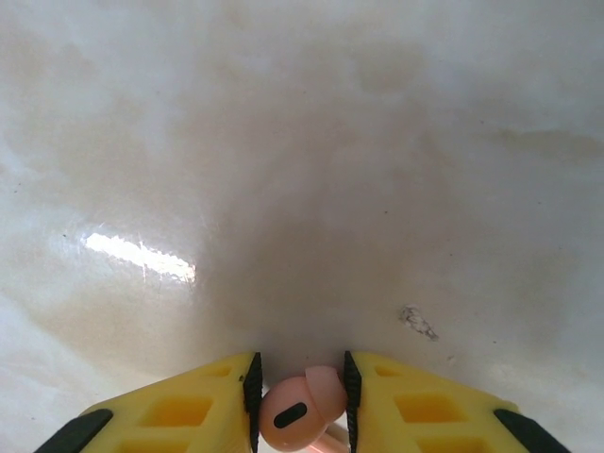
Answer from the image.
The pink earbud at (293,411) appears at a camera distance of 3.4 inches.
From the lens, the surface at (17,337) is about 3.7 inches away.
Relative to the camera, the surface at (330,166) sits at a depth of 3.0 inches.
